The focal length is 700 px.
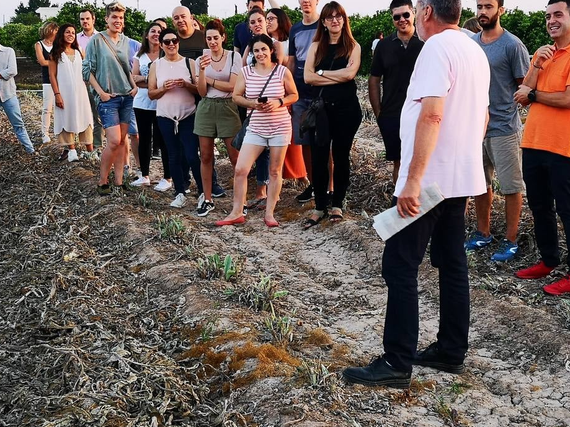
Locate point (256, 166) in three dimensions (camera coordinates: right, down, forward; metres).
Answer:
(-0.32, -0.52, 7.79)

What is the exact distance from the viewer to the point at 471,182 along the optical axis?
3636 mm

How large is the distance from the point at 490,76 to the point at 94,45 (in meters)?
4.59

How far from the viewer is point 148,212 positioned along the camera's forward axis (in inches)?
303

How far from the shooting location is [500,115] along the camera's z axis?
225 inches

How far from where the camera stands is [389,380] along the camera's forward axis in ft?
12.5

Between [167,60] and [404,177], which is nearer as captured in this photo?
[404,177]

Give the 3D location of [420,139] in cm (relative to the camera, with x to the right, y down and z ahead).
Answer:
(68, -37, 349)

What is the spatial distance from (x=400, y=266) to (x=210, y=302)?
6.00 feet

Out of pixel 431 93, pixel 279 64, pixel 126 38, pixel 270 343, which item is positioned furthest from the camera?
pixel 126 38

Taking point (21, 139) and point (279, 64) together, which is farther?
point (21, 139)

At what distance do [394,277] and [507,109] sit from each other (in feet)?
8.71

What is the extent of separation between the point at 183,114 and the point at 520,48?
142 inches

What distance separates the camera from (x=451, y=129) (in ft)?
11.7

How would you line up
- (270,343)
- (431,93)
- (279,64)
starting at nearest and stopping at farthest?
1. (431,93)
2. (270,343)
3. (279,64)

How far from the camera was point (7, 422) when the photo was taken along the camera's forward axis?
366 cm

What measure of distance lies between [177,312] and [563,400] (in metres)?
2.62

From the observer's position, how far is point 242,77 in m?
6.96

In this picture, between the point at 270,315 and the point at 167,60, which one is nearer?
the point at 270,315

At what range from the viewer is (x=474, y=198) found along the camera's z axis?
6.47 meters

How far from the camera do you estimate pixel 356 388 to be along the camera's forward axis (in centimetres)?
386

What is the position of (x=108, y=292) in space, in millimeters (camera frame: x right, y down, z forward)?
(-1363, 615, 5451)

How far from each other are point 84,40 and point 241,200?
3.86m
